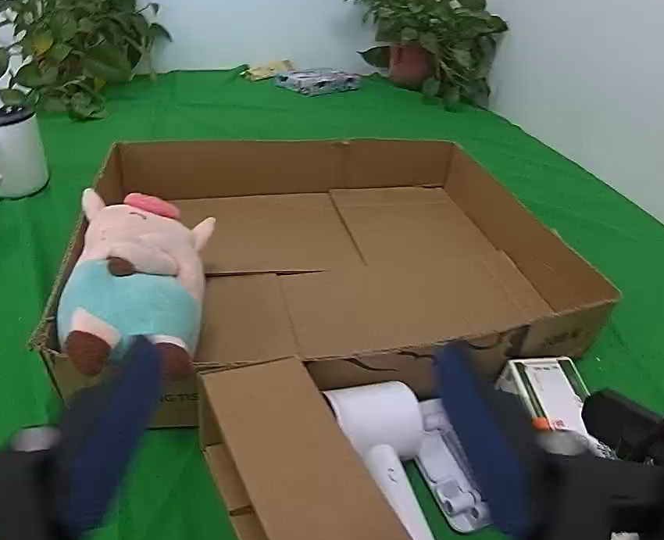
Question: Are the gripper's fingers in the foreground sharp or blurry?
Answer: Blurry

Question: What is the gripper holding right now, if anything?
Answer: Nothing

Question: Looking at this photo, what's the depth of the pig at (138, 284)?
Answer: In camera coordinates, the pig at (138, 284) has a depth of 27.6cm.

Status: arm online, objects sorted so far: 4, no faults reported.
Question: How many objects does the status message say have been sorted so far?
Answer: The status message says 4 objects have been sorted so far.

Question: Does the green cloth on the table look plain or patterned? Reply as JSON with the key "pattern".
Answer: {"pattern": "plain"}

